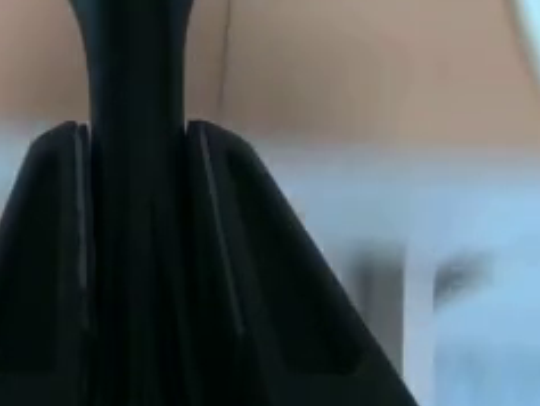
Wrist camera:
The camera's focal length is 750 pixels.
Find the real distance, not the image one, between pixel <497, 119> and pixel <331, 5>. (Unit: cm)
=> 5.2
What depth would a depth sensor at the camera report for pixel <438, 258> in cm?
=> 38.6
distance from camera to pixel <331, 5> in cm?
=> 21.5
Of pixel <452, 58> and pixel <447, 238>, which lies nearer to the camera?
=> pixel <452, 58>
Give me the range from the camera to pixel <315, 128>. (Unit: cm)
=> 20.6
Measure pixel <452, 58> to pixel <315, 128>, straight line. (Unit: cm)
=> 4.0
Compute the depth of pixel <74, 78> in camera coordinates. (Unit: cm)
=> 20.7
